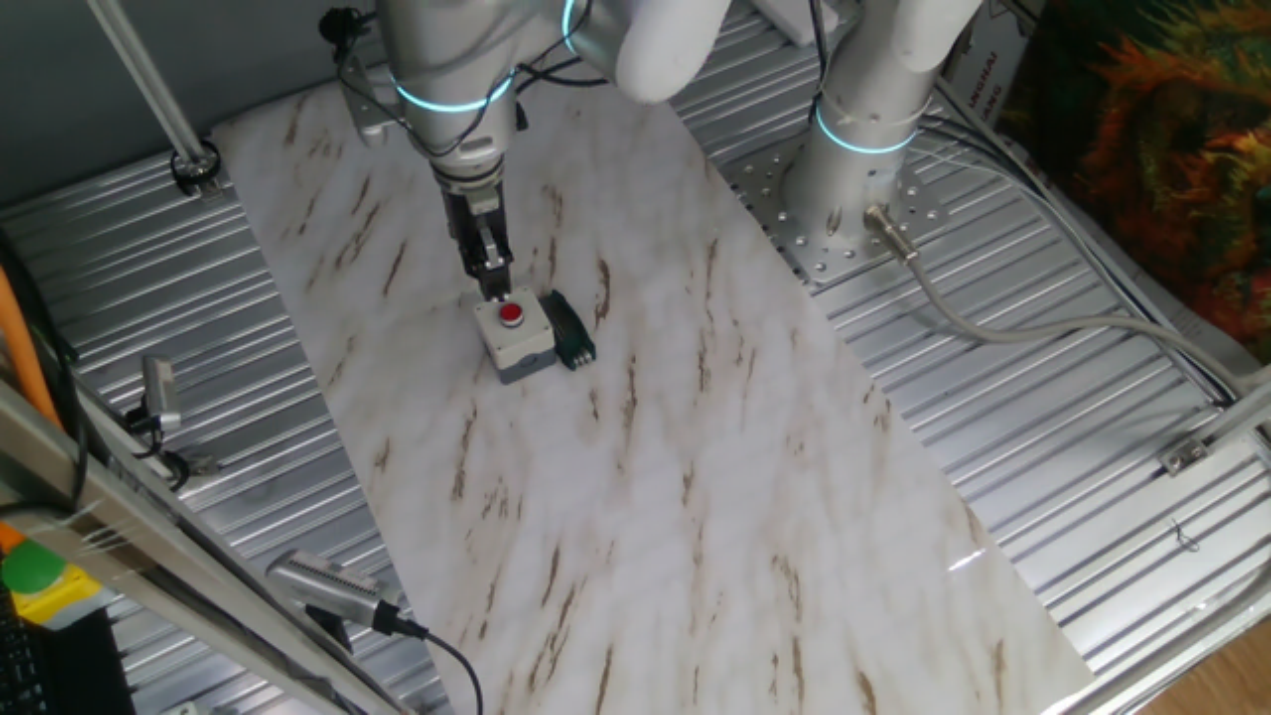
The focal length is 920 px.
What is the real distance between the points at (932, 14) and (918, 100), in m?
0.14
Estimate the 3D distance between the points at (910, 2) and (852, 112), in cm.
17.4
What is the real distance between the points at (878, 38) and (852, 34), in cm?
4.5
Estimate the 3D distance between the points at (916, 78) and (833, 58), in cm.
10.1
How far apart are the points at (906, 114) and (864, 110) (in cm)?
5.0
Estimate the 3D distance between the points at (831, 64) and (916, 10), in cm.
16.6
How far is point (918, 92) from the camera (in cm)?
101.9
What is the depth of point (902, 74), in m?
0.98
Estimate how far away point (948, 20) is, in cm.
92.5
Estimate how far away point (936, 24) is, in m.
0.92
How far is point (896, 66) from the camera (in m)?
0.97
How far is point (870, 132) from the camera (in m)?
1.06
